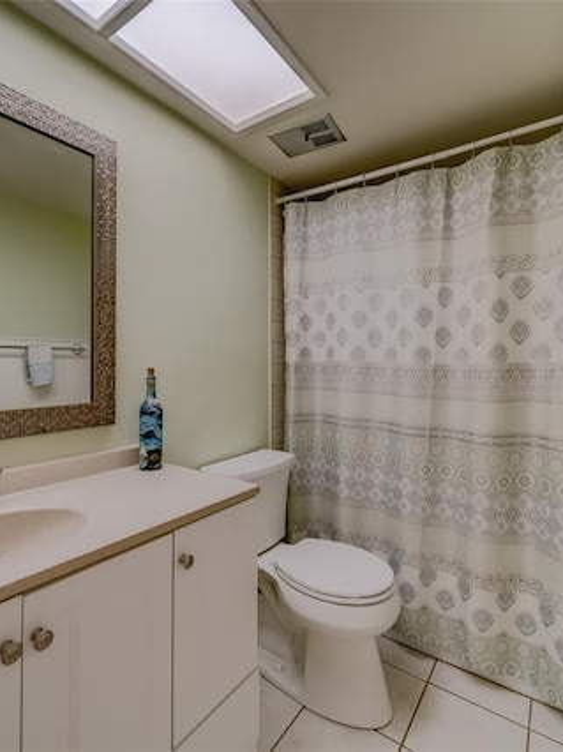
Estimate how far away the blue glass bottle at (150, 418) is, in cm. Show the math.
Endpoints: (152, 367), (151, 470)
Physical span ≈ 34.4 cm
Apparent span = sqrt((152 - 151)^2 + (470 - 367)^2) = 103 px
Focal length ≈ 400 px
Distance = focal length * physical span / apparent span = 400 * 34.4 / 103 = 133.6 cm
